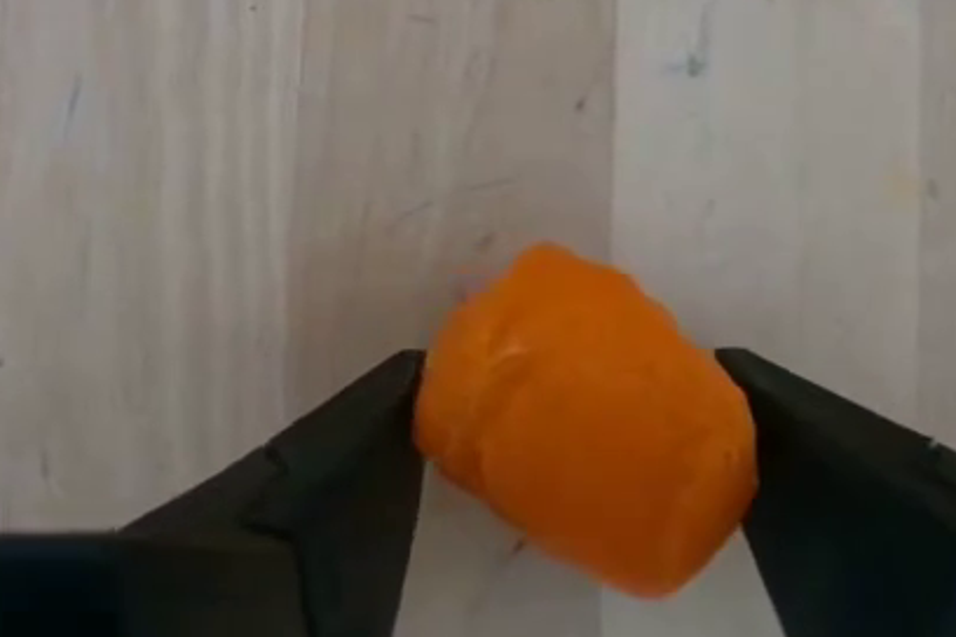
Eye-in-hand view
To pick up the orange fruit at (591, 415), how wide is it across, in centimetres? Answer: 3.9 cm
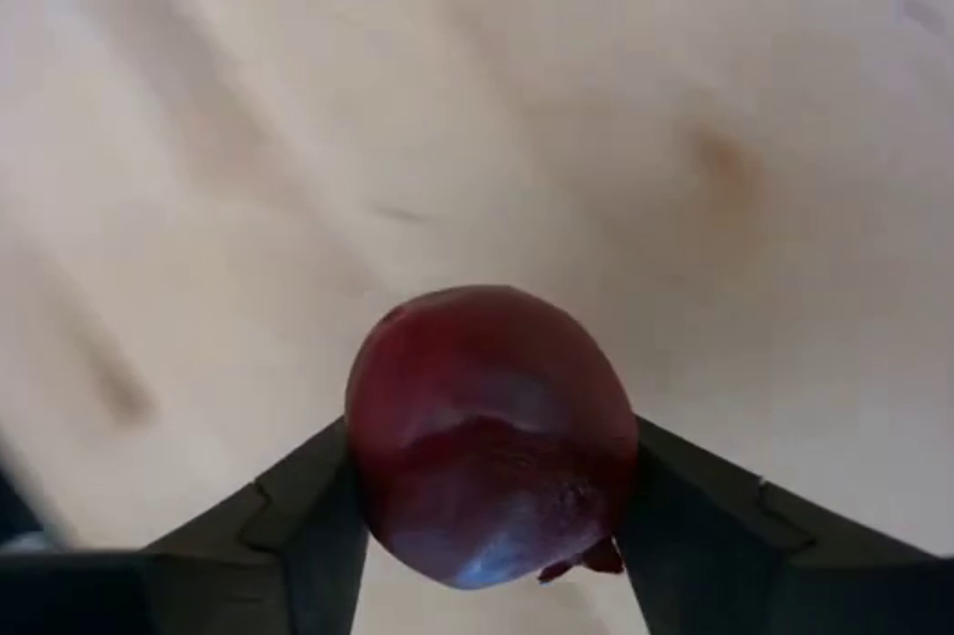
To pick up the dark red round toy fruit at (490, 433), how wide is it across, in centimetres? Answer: 4.2 cm
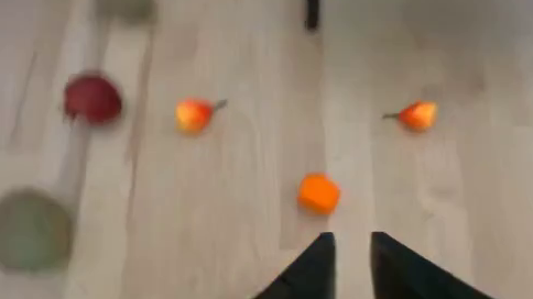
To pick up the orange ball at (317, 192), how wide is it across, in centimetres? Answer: 3.8 cm
